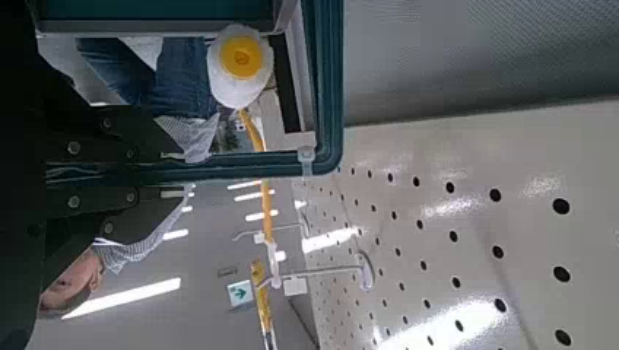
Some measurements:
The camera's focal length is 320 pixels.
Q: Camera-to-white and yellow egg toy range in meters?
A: 0.202 m
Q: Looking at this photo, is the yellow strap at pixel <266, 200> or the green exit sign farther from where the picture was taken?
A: the green exit sign
